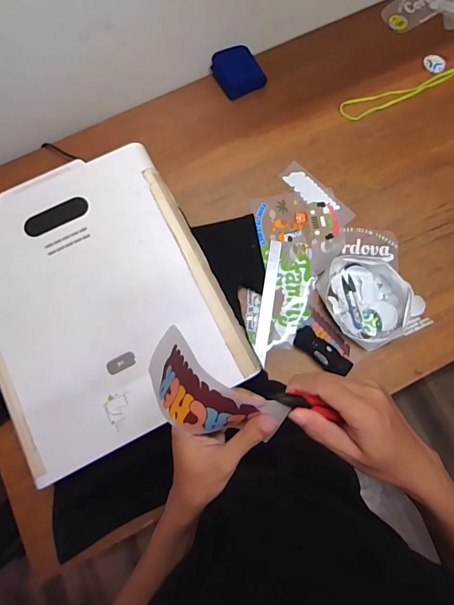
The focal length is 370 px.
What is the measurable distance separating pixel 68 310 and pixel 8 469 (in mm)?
354

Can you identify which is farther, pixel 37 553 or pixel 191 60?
pixel 191 60

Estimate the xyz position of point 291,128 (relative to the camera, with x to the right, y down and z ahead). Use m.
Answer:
(0.161, -0.435, 0.938)

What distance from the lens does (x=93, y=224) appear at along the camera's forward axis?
685 millimetres

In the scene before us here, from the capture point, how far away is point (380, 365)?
780mm

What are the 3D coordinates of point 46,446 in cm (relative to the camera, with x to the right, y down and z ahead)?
(-28.7, 23.0, 59.6)

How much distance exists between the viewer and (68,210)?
2.270 feet

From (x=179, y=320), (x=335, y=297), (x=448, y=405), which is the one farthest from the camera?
(x=448, y=405)

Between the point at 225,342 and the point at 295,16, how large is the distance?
893mm

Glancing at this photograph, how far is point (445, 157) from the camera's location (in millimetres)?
906

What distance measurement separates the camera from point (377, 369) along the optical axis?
30.56 inches

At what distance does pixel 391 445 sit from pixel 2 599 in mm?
1778

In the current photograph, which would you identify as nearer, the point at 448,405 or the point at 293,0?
the point at 293,0

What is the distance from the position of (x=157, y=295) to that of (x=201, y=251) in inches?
4.50

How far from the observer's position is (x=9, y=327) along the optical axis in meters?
0.640

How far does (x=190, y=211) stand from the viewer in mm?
867

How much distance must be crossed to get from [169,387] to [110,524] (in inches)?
20.53

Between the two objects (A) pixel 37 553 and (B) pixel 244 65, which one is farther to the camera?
(B) pixel 244 65

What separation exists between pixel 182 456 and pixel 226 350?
29.9cm

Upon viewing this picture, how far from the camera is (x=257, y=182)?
0.901 m

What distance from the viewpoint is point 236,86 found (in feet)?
3.084

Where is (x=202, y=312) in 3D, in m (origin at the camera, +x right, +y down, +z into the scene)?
(-0.041, 0.017, 0.641)

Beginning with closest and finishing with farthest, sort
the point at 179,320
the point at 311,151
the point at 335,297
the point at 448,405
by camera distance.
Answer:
1. the point at 179,320
2. the point at 335,297
3. the point at 311,151
4. the point at 448,405
